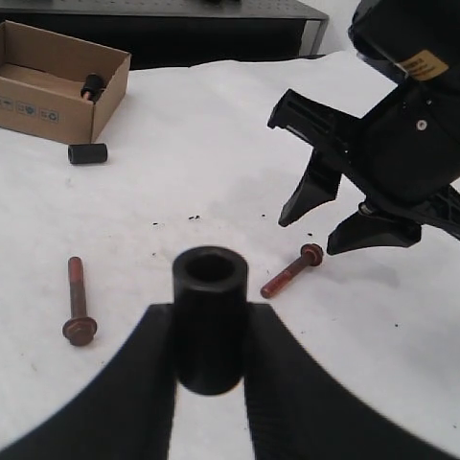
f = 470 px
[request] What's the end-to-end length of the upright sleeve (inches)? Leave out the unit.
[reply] 1.4
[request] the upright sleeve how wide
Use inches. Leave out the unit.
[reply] 0.7
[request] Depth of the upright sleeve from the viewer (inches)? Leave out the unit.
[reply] 4.0
